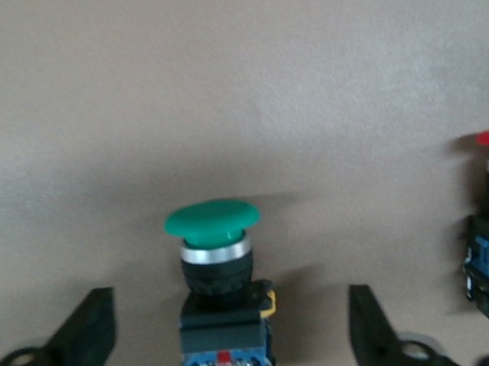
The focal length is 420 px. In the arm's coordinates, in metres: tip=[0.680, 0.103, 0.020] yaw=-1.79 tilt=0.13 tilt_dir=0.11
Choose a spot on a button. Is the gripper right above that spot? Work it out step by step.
Button: pixel (215, 299)
Going straight down, the gripper lands at: (231, 295)
Error right in the picture ~ -0.006 m
Error up in the picture ~ -0.001 m
Picture right, in the arm's axes = (cos(yaw), sin(yaw)) = (cos(-1.79), sin(-1.79)) = (-0.217, -0.976)
Picture up, in the arm's axes = (-sin(yaw), cos(yaw)) = (0.976, -0.217)
Move = error right * picture right + error up * picture up = -0.006 * (-0.217, -0.976) + (-0.001) * (0.976, -0.217) = (0.000, 0.006) m
Target = tip + move = (0.680, 0.103) + (0.000, 0.006) = (0.680, 0.109) m
Length of the move = sqrt(0.000**2 + 0.006**2) = 0.006 m
Lined up (within 0.02 m)? 0.006 < 0.02, so yes
